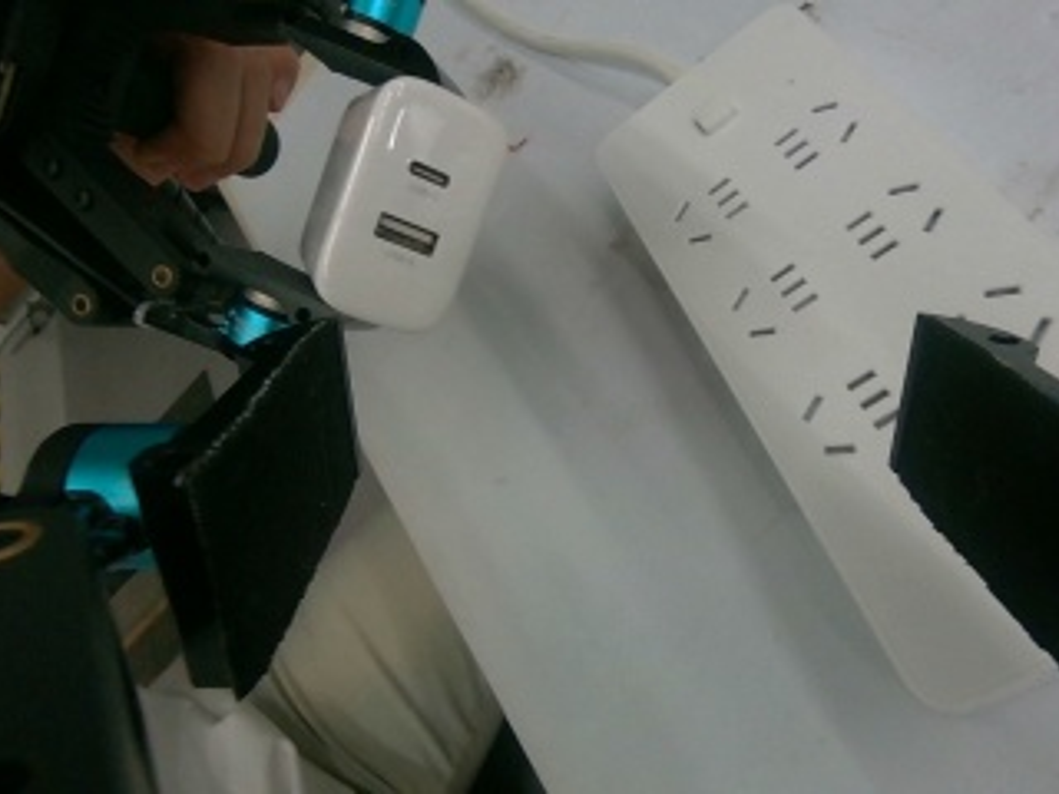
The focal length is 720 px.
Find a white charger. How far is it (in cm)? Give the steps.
Pixel: (415, 157)
Edges: (358, 320), (440, 89)
Span in pixels = sqrt((440 - 358)^2 + (320 - 89)^2) = 245 px
Actual span ≈ 4.8 cm
Depth = focal length * actual span / span in pixels = 720 * 4.8 / 245 = 14.1 cm
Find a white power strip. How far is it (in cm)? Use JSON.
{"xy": [825, 229], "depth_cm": 21.0}
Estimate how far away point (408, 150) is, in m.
0.140
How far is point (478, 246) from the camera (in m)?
0.333
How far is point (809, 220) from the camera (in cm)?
21.4
